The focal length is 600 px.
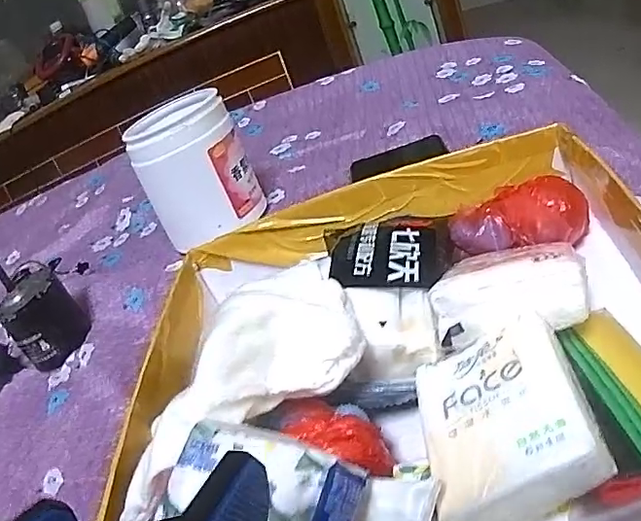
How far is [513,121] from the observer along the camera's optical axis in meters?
0.445

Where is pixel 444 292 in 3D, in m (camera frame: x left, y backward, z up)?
(-0.044, -0.208, -0.011)

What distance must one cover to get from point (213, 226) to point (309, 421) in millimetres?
265

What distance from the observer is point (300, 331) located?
20.8 cm

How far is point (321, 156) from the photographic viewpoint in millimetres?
540

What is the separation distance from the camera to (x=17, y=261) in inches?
25.99

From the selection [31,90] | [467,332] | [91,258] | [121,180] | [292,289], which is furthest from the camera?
[31,90]

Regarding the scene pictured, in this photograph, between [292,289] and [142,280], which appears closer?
[292,289]

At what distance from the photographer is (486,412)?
0.521 feet

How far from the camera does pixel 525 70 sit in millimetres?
539

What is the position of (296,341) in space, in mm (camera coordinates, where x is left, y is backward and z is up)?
(9, -206, -28)

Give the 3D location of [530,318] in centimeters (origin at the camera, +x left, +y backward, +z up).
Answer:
(-6.5, -17.9, -1.8)

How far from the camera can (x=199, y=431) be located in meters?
0.171

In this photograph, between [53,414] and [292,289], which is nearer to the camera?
[292,289]

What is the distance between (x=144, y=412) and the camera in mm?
258

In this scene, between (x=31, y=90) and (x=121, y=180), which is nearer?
(x=121, y=180)

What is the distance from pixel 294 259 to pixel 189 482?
0.202 m

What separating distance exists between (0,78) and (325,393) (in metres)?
1.671

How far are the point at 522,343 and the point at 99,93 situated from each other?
1.311 m

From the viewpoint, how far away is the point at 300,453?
0.149m

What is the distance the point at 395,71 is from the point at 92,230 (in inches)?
15.17

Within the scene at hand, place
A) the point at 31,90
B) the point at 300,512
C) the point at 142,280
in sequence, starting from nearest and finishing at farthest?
the point at 300,512
the point at 142,280
the point at 31,90

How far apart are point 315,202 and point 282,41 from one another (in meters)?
1.009
